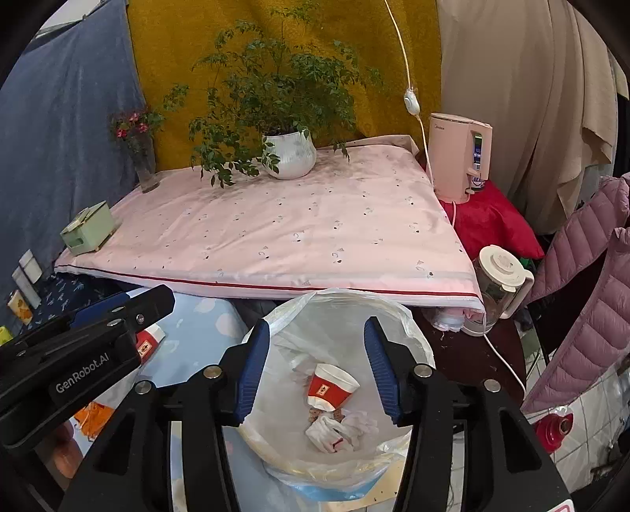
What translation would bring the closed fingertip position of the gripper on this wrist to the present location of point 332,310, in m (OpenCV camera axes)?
(0.022, 0.030, 0.222)

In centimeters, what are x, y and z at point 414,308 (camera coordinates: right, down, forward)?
(15.4, 6.9, 35.8)

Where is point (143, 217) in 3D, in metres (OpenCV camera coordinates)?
(-0.574, -0.156, 0.649)

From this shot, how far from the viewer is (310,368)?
1.347 ft

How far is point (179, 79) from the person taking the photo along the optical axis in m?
0.641

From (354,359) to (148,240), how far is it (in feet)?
1.854

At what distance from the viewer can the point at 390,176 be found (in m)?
0.611

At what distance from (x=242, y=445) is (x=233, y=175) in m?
0.792

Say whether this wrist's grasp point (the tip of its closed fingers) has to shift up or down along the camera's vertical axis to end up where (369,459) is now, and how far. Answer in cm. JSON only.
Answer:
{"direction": "down", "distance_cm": 15.0}

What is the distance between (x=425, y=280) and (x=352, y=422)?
0.297 meters

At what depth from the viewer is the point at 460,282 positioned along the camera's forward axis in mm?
306

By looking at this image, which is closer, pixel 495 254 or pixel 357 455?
pixel 357 455

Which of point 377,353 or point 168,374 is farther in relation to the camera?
point 168,374

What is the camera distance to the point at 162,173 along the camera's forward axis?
1.009 metres

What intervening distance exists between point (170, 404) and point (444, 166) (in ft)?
2.256

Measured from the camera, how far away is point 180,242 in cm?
47.7

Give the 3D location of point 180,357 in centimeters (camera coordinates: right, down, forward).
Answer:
(-20.0, 13.6, 30.0)

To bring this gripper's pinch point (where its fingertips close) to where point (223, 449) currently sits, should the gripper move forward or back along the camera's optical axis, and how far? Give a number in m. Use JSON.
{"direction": "back", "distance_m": 0.079}

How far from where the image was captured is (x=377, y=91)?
0.623 metres

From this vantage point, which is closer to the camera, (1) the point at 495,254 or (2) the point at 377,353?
(2) the point at 377,353

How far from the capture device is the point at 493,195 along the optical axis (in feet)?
1.949

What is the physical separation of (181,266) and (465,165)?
2.311 feet

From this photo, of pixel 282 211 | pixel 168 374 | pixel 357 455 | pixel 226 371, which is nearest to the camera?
pixel 226 371

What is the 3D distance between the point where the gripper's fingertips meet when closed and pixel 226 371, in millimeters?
59

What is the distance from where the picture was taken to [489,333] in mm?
531

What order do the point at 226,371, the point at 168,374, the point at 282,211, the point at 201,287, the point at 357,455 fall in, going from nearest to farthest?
the point at 226,371, the point at 357,455, the point at 168,374, the point at 201,287, the point at 282,211

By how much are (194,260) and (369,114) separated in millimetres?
701
